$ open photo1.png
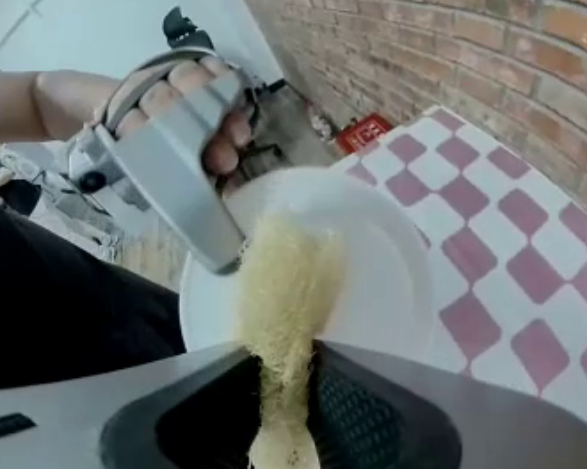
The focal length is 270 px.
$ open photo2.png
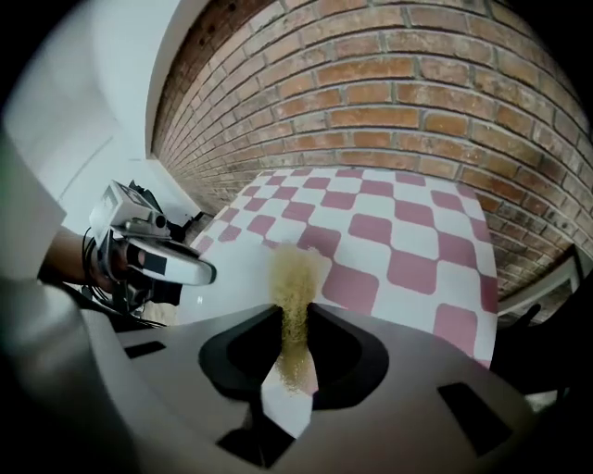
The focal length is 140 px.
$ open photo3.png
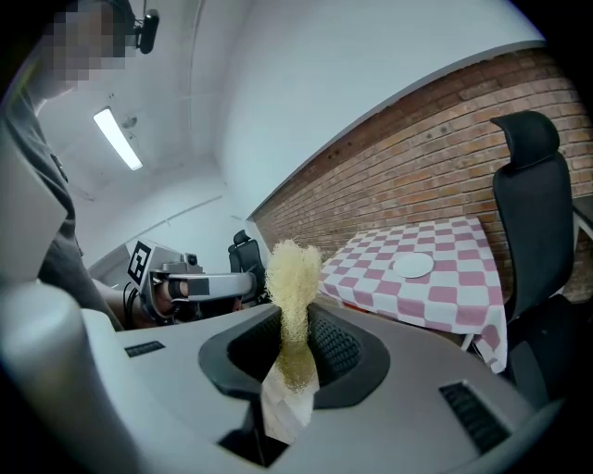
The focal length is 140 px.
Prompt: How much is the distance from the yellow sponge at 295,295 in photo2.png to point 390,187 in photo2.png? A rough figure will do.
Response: 36 cm

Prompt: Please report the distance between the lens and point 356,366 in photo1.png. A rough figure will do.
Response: 9 cm

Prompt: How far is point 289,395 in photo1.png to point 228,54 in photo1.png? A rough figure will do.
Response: 292 cm

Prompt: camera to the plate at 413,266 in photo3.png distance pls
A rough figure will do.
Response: 43 cm

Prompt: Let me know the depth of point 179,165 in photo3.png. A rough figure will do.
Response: 235 cm

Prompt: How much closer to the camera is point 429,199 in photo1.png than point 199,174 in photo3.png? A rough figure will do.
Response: 210 cm

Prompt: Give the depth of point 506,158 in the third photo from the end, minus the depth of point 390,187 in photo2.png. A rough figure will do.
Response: 13 cm

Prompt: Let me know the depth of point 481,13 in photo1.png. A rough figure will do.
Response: 30 cm

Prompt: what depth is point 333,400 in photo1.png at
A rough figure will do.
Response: 9 cm

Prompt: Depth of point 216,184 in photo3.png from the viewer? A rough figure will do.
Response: 274 cm

